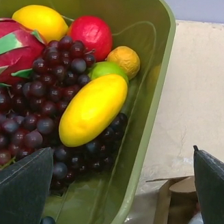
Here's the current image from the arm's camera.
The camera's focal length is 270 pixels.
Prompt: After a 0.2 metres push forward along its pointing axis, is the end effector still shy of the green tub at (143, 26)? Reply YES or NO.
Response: YES.

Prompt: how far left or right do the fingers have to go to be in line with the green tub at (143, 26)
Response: 20 millimetres right, more or less.

